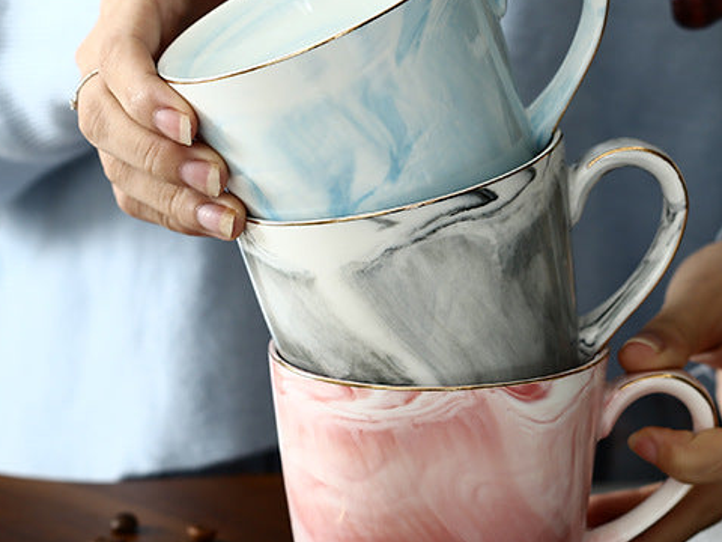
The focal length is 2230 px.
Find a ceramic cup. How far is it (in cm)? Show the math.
Position in the image: (453, 497)
Endpoints: (291, 524), (715, 422)
Span in the image = sqrt((715 - 291)^2 + (524 - 422)^2) = 436 px
Physical span ≈ 11.9 cm
Depth = focal length * physical span / span in the image = 2230 * 11.9 / 436 = 60.9 cm
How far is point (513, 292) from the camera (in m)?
0.595
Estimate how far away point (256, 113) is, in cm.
56.9
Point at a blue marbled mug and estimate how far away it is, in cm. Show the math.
Position in the image: (378, 71)
Endpoints: (200, 122), (606, 5)
Span in the image = sqrt((606 - 200)^2 + (122 - 5)^2) = 423 px
Physical span ≈ 10.9 cm
Depth = focal length * physical span / span in the image = 2230 * 10.9 / 423 = 57.5 cm
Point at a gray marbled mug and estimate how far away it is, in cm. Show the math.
Position in the image: (456, 277)
Endpoints: (266, 316), (685, 226)
Span in the image = sqrt((685 - 266)^2 + (316 - 226)^2) = 429 px
Physical span ≈ 11.4 cm
Depth = focal length * physical span / span in the image = 2230 * 11.4 / 429 = 59.3 cm
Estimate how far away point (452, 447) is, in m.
0.595
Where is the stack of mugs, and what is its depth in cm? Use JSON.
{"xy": [424, 279], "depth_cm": 58.3}
